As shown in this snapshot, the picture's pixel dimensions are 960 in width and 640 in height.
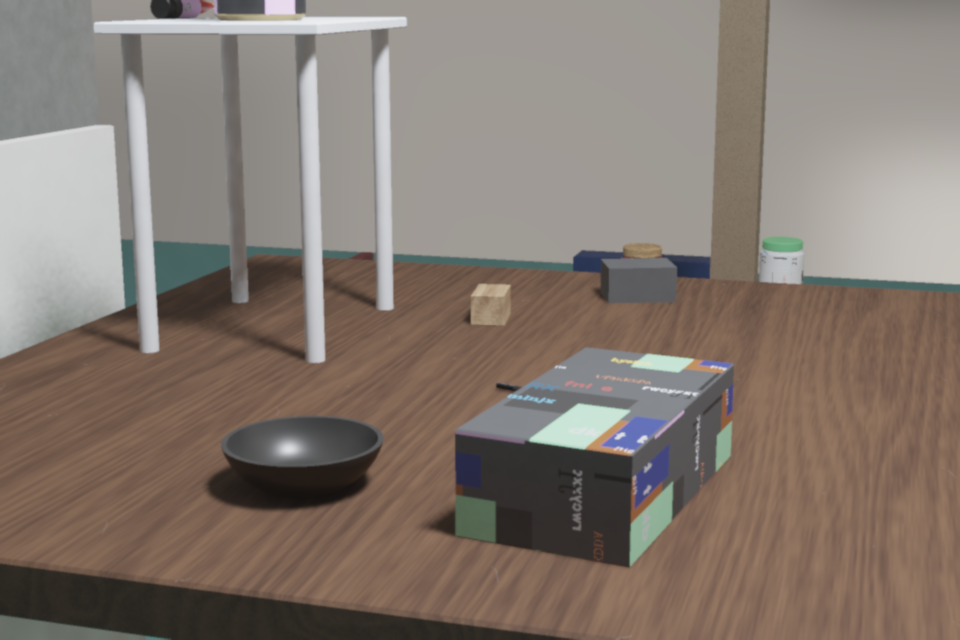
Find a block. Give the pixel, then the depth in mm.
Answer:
[638,280], 1184 mm

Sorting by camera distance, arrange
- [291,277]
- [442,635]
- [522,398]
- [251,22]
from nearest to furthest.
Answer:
[442,635] → [522,398] → [251,22] → [291,277]

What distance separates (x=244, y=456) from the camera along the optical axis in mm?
755

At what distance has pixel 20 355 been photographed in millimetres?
1021

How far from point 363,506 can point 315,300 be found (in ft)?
0.975

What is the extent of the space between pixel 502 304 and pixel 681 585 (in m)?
0.504

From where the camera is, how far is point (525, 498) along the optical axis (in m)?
0.657

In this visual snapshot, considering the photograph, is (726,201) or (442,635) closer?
(442,635)

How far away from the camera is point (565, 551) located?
0.653 metres

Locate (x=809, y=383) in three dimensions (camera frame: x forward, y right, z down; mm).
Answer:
(943, 225, 43)

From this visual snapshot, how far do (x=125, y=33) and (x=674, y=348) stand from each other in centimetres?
45.7

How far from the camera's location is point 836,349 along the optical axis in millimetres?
1032

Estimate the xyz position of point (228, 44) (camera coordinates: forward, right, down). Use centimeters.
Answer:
(114.3, -20.8, -22.8)

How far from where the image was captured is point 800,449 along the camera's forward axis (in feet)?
2.647

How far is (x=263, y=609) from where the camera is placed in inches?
24.26

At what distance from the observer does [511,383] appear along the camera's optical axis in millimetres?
945

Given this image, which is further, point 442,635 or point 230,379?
point 230,379

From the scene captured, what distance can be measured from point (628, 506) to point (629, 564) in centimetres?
2.8

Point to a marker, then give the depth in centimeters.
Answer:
[179,8], 106.1 centimeters
